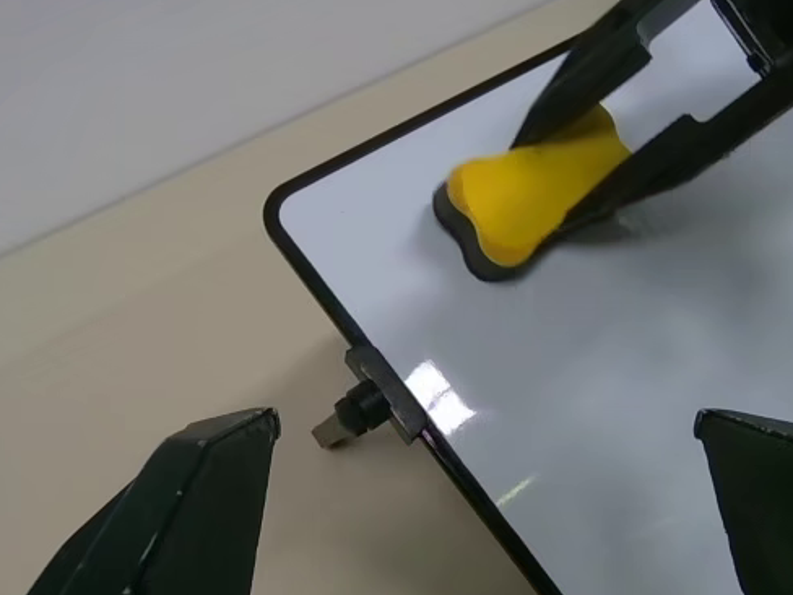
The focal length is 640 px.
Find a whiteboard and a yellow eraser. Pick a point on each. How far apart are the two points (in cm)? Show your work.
Whiteboard: at (532, 371), depth ≈ 19.6 cm
Yellow eraser: at (504, 202), depth ≈ 19.4 cm
Offset in the image plane ≈ 5.2 cm
Depth offset = 19.6 - 19.4 = 0.2 cm
Total distance = √(offset in the image plane² + depth offset²) = √(5.2² + 0.2²) = 5.2 cm
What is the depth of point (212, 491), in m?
0.075
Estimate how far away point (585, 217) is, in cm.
20.0
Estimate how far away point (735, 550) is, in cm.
9.3
